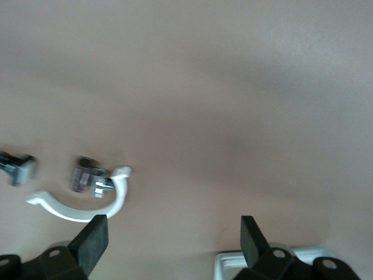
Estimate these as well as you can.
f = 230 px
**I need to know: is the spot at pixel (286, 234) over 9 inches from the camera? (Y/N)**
Y

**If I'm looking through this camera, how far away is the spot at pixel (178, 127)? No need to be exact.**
15 inches

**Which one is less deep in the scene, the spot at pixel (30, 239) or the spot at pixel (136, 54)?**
the spot at pixel (136, 54)

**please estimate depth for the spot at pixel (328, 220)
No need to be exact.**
21 inches

